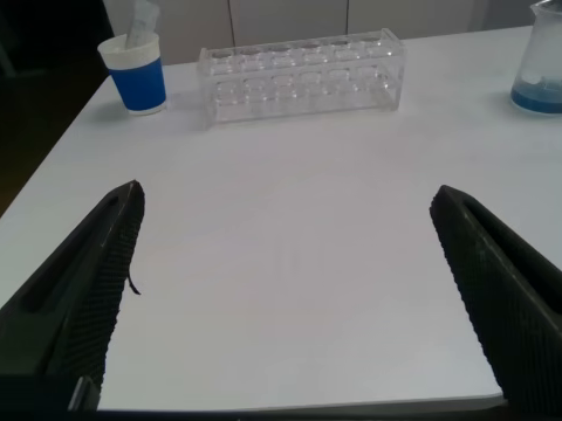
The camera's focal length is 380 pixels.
Prompt: What's the z-distance of point (494,284) from the camera?
[A] 42 mm [B] 138 mm [C] 63 mm [D] 93 mm
Response: D

Prompt: Which is at less depth: point (308,287) or point (234,198)?
[A] point (308,287) [B] point (234,198)
Response: A

Prompt: Quick one: depth of point (470,89)?
[A] 500 mm [B] 793 mm
Response: A

Prompt: Point (497,285) is it farther from camera than point (494,172)?
[A] No [B] Yes
Response: A

